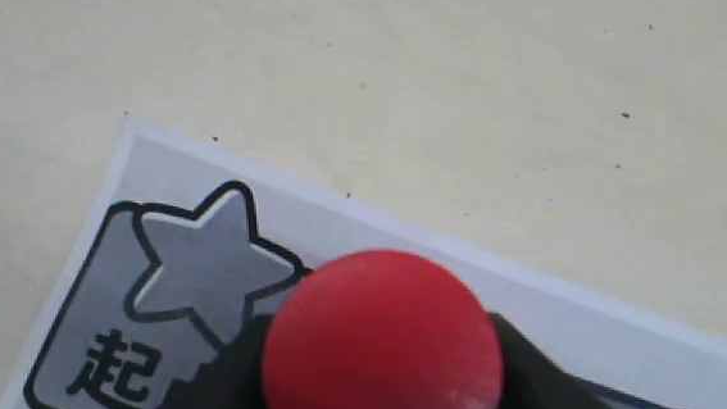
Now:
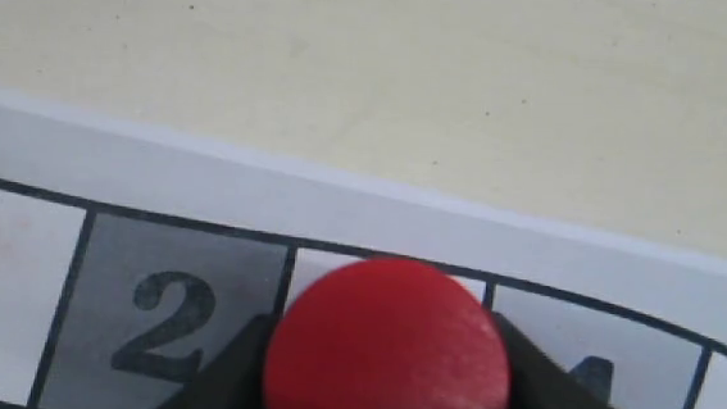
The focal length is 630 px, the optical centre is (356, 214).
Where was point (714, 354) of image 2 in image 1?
out of view
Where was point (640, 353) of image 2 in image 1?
out of view
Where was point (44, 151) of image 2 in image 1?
hidden
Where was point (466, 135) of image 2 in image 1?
out of view
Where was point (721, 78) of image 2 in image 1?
out of view
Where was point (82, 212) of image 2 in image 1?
hidden
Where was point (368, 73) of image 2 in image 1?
out of view
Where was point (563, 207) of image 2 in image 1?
out of view
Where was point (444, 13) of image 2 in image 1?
out of view
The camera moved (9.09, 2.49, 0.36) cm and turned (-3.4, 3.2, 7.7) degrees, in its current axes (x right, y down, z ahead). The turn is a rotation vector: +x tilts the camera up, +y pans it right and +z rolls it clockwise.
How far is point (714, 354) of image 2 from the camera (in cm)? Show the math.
Same point in image 1: out of view, so can't triangulate
Estimated depth ≈ 14.0 cm
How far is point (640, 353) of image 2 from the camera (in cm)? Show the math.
Same point in image 1: out of view, so can't triangulate
Estimated depth ≈ 13.9 cm
